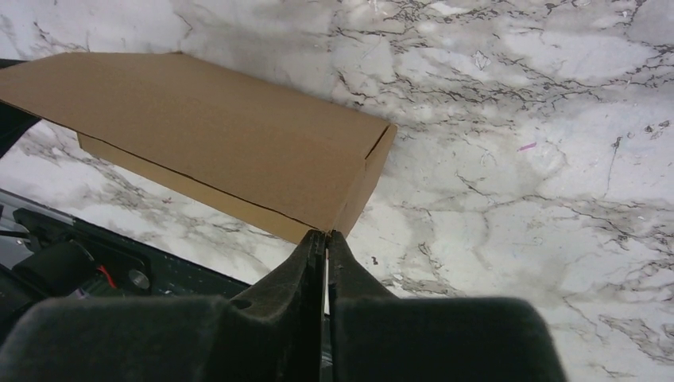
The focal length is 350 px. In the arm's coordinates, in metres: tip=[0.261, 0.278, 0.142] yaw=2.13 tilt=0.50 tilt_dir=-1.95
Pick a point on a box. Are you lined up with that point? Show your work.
Box: pixel (270, 153)
Spot straight below the gripper: (385, 143)
Offset right in the image ≈ -0.037 m
Offset up in the image ≈ 0.026 m (as if seen from straight overhead; perspective puts the point's pixel below the landing spot)
Image right, in the arm's axes = (cos(yaw), sin(yaw)) = (cos(2.13), sin(2.13)) = (-0.531, 0.848)
Image up, in the arm's axes = (-sin(yaw), cos(yaw)) = (-0.848, -0.531)
Move = offset right * image right + offset up * image up = -0.037 * (-0.531, 0.848) + 0.026 * (-0.848, -0.531) = (-0.002, -0.045) m
Target = tip + move = (0.261, 0.278) + (-0.002, -0.045) = (0.259, 0.233) m
Length of the move = sqrt((-0.002)^2 + (-0.045)^2) = 0.045 m
Lined up (within 0.02 m)? 0.045 >= 0.02, so no
